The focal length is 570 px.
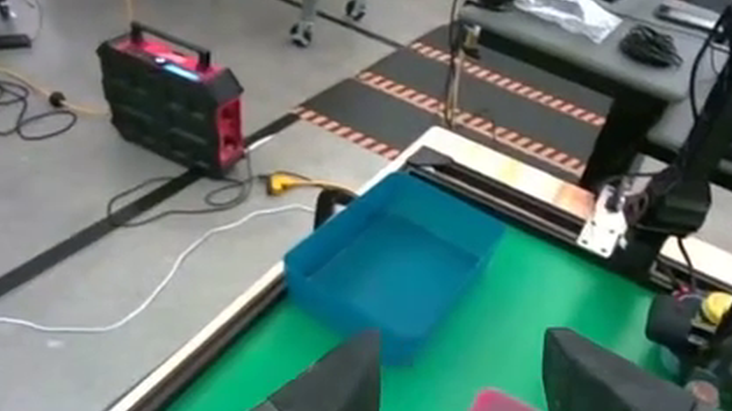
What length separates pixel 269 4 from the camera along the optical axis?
3.689m

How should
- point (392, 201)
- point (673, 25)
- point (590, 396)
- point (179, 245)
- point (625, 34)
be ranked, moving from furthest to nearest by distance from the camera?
point (179, 245) > point (673, 25) > point (625, 34) > point (392, 201) > point (590, 396)

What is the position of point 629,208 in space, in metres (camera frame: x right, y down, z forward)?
(0.390, 0.003, 0.813)

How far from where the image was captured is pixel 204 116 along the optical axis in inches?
82.49

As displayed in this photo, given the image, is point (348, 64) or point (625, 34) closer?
point (625, 34)

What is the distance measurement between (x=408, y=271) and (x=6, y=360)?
132.2 centimetres

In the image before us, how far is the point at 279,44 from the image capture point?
3260 millimetres

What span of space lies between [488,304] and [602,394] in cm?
67.5

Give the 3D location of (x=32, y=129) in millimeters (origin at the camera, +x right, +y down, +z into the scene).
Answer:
(-1308, -295, 2374)

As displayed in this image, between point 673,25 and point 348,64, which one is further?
point 348,64

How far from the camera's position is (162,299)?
177.2cm

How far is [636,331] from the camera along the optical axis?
72.0 cm

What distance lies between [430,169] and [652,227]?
348 millimetres

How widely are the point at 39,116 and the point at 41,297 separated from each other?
3.339 feet

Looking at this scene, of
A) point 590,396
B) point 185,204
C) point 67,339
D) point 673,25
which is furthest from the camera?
point 185,204

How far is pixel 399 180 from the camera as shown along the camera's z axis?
829 mm

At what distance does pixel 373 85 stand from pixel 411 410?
2.582 meters

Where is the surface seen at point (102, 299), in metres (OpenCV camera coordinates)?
(-0.783, 0.284, 1.747)

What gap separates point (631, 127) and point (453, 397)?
71.8cm

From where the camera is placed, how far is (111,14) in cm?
326.2

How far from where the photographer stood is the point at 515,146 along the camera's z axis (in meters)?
2.700

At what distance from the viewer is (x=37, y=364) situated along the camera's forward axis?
1.554 meters

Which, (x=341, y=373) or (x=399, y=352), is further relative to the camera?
(x=399, y=352)
